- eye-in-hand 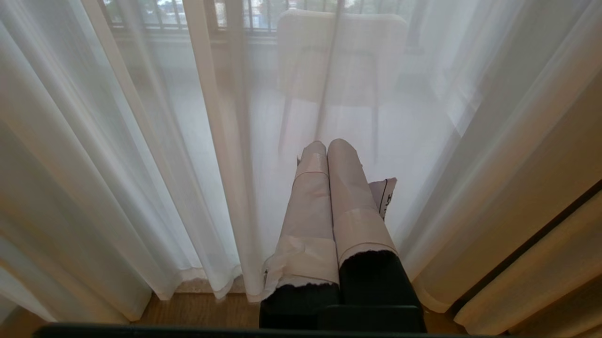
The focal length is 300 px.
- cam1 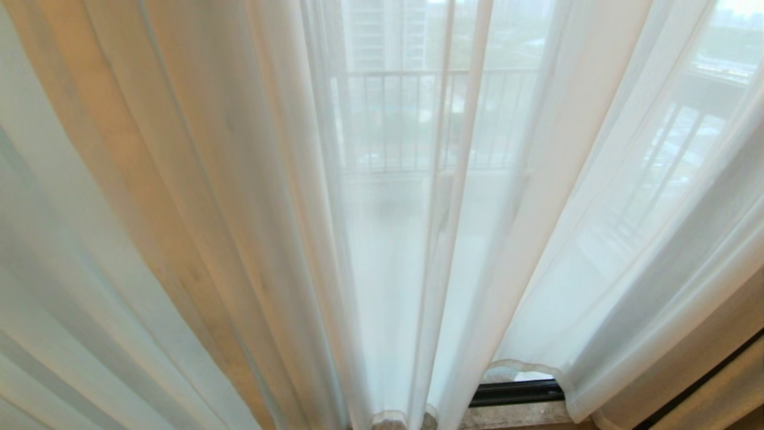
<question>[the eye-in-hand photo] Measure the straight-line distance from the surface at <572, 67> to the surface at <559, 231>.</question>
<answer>Straight line: 386 millimetres.</answer>
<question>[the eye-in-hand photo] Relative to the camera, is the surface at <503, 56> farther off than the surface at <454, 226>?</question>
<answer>no</answer>
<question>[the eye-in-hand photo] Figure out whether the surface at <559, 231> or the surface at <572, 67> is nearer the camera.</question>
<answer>The surface at <572, 67> is closer to the camera.</answer>
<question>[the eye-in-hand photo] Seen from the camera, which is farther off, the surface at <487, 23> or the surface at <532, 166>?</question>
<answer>The surface at <532, 166>, I'd say.</answer>
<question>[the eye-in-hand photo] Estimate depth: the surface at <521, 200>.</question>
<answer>665 millimetres.</answer>
